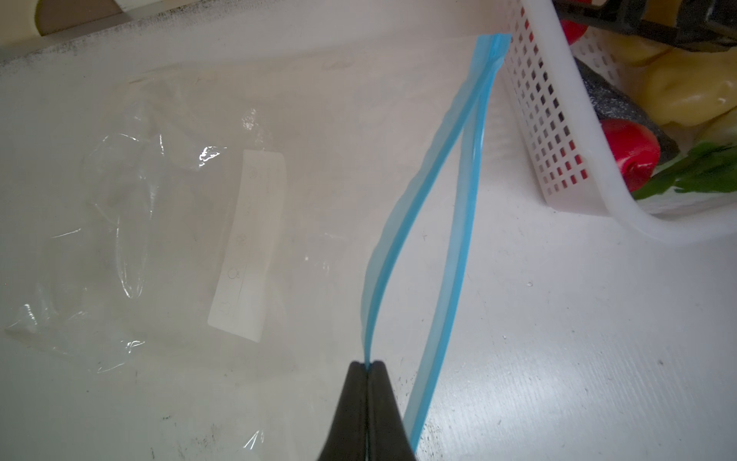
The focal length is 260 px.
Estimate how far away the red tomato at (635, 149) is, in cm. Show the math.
True size ≈ 4.8 cm
Edge pixels: (623, 119), (648, 179)
Apparent size = sqrt((648 - 623)^2 + (179 - 119)^2) = 65 px
Distance from the camera = focal length * true size / apparent size = 260 * 4.8 / 65 = 19.2 cm
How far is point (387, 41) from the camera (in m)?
0.277
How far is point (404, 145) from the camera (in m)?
0.262
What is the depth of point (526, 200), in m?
0.254
